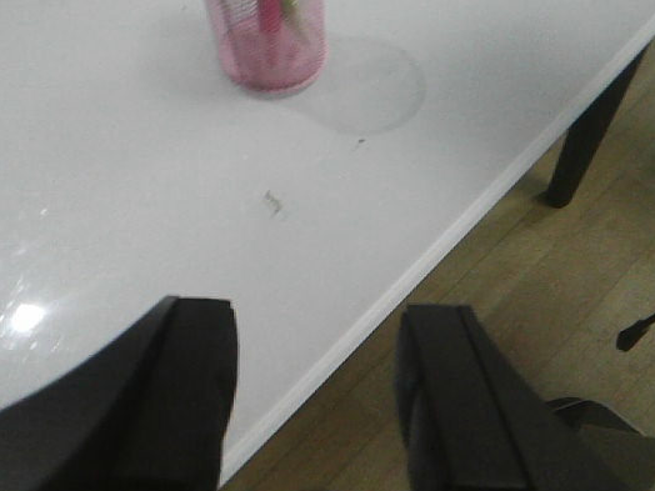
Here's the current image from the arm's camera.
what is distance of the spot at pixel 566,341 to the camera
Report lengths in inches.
about 41.4 in
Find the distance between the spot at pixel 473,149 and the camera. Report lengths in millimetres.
about 405 mm
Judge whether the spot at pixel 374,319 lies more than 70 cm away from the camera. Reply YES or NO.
NO
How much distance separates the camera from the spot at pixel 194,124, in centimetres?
about 41.9 cm
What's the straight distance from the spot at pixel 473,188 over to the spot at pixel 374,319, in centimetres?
about 10.9 cm
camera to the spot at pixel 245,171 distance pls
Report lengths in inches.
about 15.8 in
